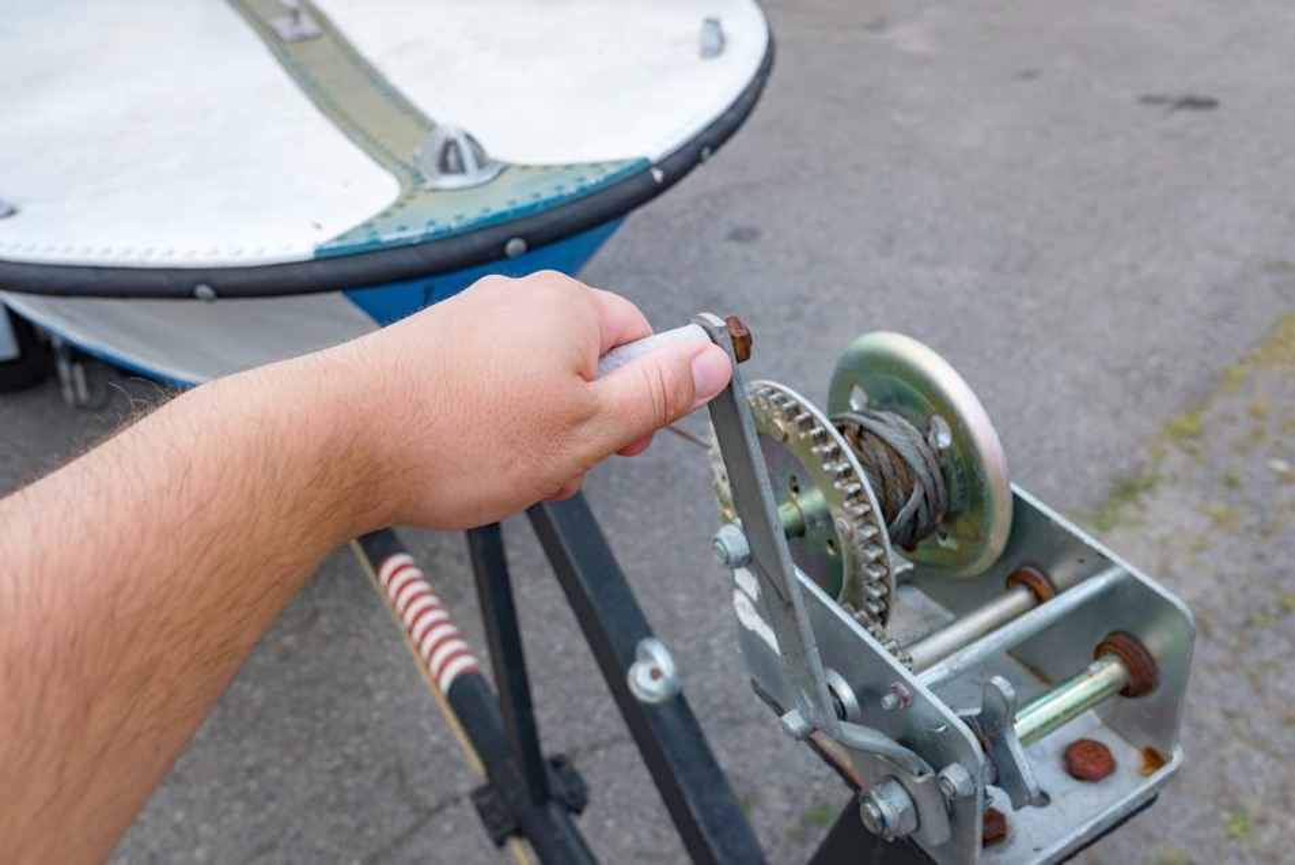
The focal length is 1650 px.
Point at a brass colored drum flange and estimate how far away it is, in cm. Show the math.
Pixel: (950, 438)
Edges: (874, 335), (999, 555)
Apparent span = √((999 - 874)² + (555 - 335)²) = 253 px
Actual span ≈ 11.4 cm
Depth = focal length × actual span / apparent span = 1650 × 11.4 / 253 = 74.3 cm
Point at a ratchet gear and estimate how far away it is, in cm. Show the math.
Pixel: (820, 503)
Edges: (752, 384), (896, 645)
Apparent span = √((896 - 752)² + (645 - 384)²) = 298 px
Actual span ≈ 12.6 cm
Depth = focal length × actual span / apparent span = 1650 × 12.6 / 298 = 69.8 cm
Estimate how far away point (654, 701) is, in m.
0.95
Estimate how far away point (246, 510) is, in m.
0.59
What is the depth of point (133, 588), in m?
0.56
